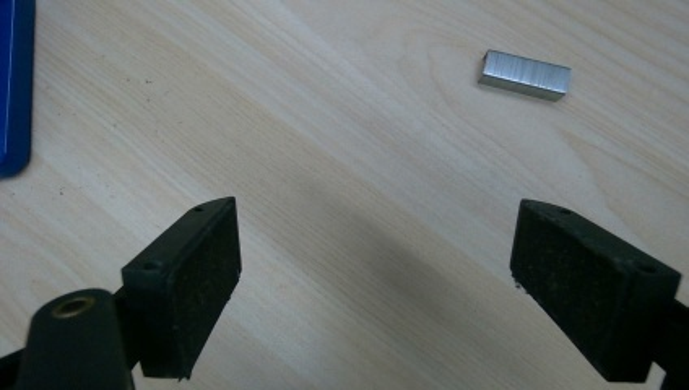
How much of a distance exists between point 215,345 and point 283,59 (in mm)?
131

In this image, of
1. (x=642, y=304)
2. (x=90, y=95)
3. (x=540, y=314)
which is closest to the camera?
(x=642, y=304)

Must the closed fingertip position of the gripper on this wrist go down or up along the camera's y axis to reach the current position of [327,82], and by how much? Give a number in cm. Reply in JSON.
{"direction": "up", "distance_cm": 5.8}

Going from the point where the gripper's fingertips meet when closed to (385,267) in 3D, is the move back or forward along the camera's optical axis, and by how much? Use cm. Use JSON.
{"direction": "forward", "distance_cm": 3.7}

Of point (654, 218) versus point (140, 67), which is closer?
point (654, 218)

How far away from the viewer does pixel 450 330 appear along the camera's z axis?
14.5 centimetres

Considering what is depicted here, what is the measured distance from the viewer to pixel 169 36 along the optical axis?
0.559 feet

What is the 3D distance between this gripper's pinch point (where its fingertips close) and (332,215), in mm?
44

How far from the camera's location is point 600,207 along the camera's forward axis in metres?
0.148

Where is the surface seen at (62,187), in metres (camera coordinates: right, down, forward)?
(-0.130, -0.003, 0.162)

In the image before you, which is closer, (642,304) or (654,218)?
(642,304)

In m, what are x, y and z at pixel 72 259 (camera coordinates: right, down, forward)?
(-0.122, 0.029, 0.157)

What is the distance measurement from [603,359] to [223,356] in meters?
0.134

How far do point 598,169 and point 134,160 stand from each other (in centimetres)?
20.7

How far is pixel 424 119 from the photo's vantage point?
157 mm

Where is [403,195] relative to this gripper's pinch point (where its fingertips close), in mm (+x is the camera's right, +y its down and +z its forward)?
(17, -6, 41)

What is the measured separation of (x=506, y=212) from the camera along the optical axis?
15.0 centimetres

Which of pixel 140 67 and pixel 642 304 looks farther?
pixel 140 67

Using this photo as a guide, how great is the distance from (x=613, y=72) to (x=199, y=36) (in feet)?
0.629

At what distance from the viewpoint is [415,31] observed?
0.537ft

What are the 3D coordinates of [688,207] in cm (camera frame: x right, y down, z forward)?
(14.4, 0.5, 14.7)

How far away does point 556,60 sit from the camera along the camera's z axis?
15.8 centimetres

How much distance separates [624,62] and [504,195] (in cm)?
8.3

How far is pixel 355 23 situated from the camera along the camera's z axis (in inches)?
6.53

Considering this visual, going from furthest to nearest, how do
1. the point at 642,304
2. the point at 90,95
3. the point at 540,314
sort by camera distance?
the point at 90,95 → the point at 540,314 → the point at 642,304

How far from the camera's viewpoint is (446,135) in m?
0.156
